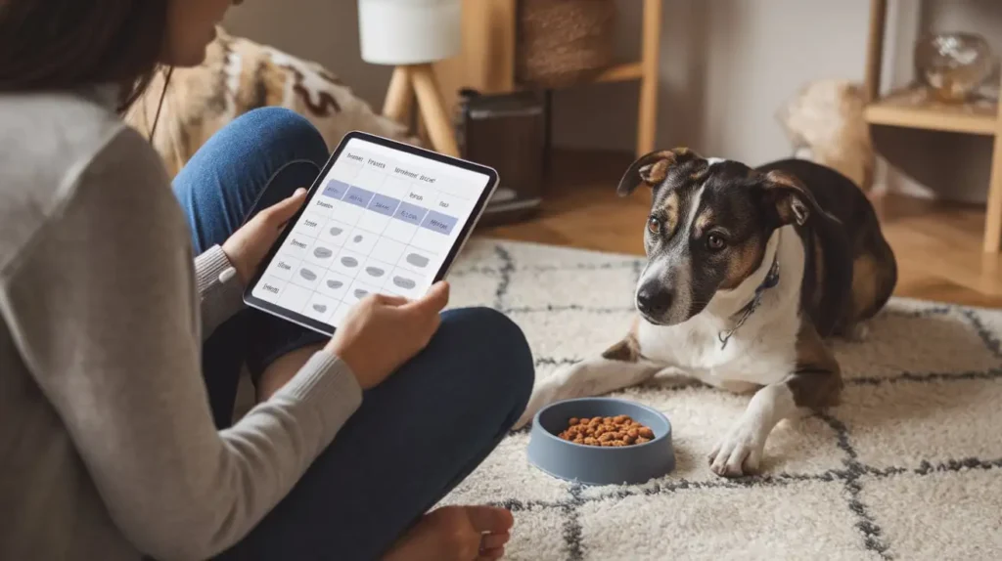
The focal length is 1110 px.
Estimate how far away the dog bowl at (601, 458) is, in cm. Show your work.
Edge pixels: (527, 446), (674, 447)
Actual size: about 22.2 cm
Apparent size = sqrt((674 - 527)^2 + (447 - 446)^2) = 147 px
Depth = focal length * actual size / apparent size = 1110 * 22.2 / 147 = 167.6 cm
